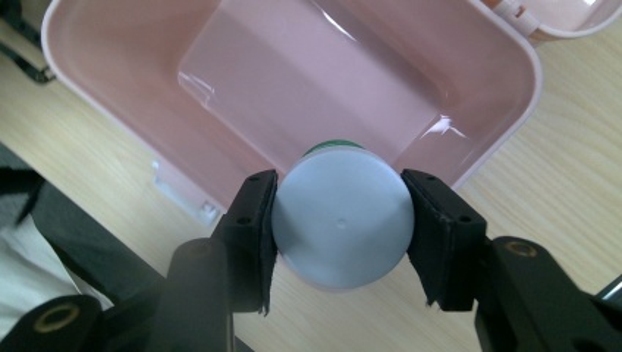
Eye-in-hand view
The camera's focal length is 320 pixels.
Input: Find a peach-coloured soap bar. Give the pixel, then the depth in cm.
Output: Peach-coloured soap bar not found
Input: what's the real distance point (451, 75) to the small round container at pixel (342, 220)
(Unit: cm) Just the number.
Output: 20.1
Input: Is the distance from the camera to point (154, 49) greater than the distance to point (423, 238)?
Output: Yep
